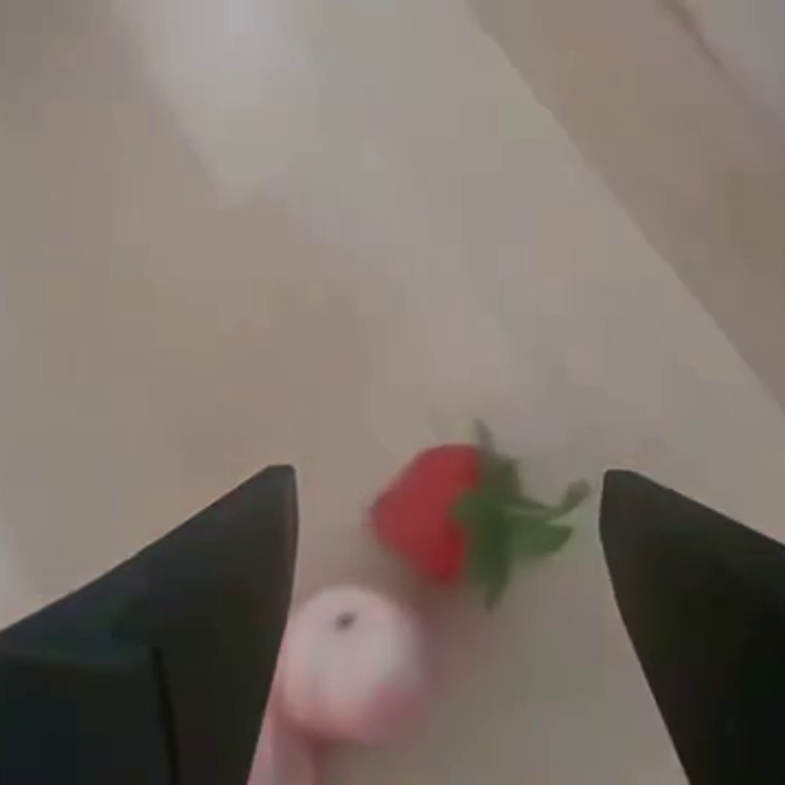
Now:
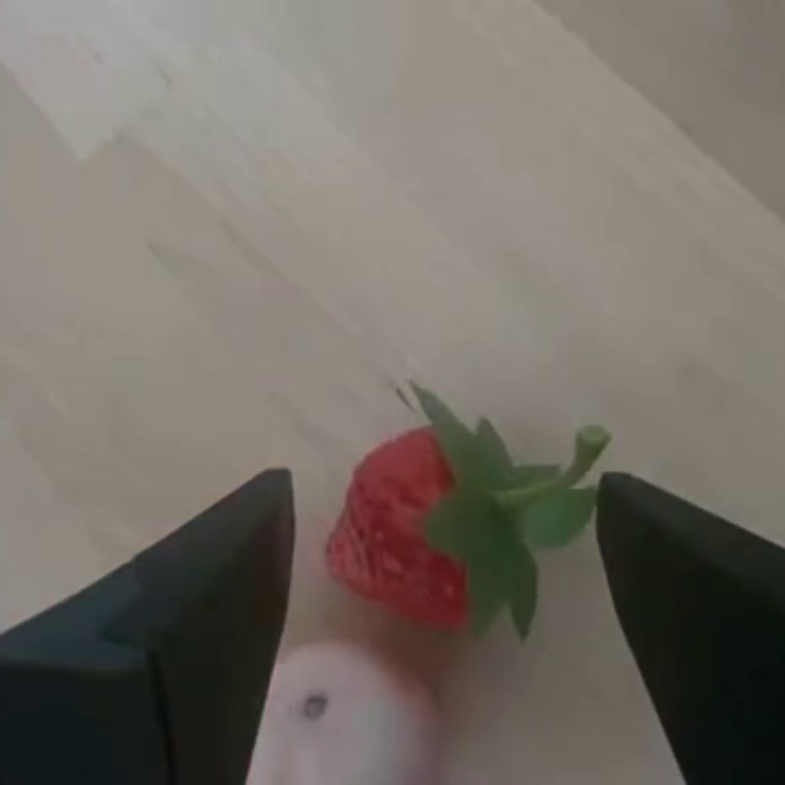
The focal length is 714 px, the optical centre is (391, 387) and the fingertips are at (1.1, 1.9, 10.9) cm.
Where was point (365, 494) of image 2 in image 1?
[409, 480]
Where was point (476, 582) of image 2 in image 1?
[475, 562]
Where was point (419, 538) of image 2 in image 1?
[444, 517]
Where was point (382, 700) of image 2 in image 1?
[394, 628]
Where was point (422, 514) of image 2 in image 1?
[447, 500]
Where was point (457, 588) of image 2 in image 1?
[461, 560]
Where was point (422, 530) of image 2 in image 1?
[445, 511]
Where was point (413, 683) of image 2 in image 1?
[419, 619]
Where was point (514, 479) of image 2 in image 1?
[517, 500]
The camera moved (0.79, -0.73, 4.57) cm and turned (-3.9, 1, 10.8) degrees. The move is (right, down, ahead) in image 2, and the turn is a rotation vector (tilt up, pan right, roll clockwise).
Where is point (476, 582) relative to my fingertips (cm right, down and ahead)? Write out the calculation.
Match in image 1: (475, 562)
Lens distortion: small
Corrected for the turn = (475, 562) rotated by (3.9, -1, -10.8) degrees = (488, 494)
Shift in y = 494 - 582 = -88 px
Pixels from centre = 494 - 387 = 107 px
Depth = (focal length · move down - pixels from centre · move ahead) / shift = (714 · (-0.73) - 107 · 4.57) / (-88) = (-521.22 - 488.99) / (-88) = -1010.21 / (-88) = 11.5 cm
Right of the camera = (x - centre x) · depth / focal length = (476 - 391) · 11.5 / 714 = 1.4 cm
Down from the camera = (y - centre y) · depth / focal length = (582 - 387) · 11.5 / 714 = 3.1 cm
From the fingertips = (right, down, depth) - fingertips = (1.4, 3.1, 11.5) - (1.1, 1.9, 10.9) = (0.3, 1.2, 0.6) cm
Would the fingertips close on that exact spot? maybe
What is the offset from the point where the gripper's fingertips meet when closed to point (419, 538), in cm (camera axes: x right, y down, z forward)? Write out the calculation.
Match in image 1: (444, 517)
Lens distortion: small
Corrected for the turn = (444, 517) rotated by (3.9, -1, -10.8) degrees = (450, 457)
Shift in y = 457 - 538 = -81 px
Pixels from centre = 457 - 387 = 70 px
Depth = (focal length · move down - pixels from centre · move ahead) / shift = (714 · (-0.73) - 70 · 4.57) / (-81) = (-521.22 - 319.9) / (-81) = -841.12 / (-81) = 10.4 cm
Right of the camera = (x - centre x) · depth / focal length = (419 - 391) · 10.4 / 714 = 0.4 cm
Down from the camera = (y - centre y) · depth / focal length = (538 - 387) · 10.4 / 714 = 2.2 cm
From the fingertips = (right, down, depth) - fingertips = (0.4, 2.2, 10.4) - (1.1, 1.9, 10.9) = (-0.7, 0.3, -0.5) cm
Would the fingertips close on that exact spot? yes
